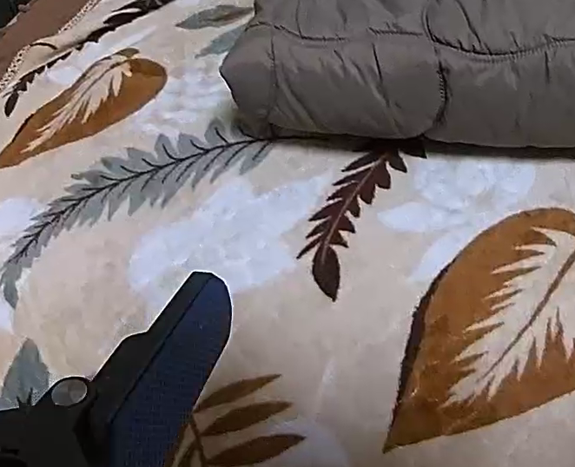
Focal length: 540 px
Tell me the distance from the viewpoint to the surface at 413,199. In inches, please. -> 12.3 inches
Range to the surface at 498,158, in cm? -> 31.9 centimeters
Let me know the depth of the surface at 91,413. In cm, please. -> 8.2 centimeters
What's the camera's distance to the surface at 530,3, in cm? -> 25.6 centimeters
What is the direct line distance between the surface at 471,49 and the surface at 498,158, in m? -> 0.084 meters
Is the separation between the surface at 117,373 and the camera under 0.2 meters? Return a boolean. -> true
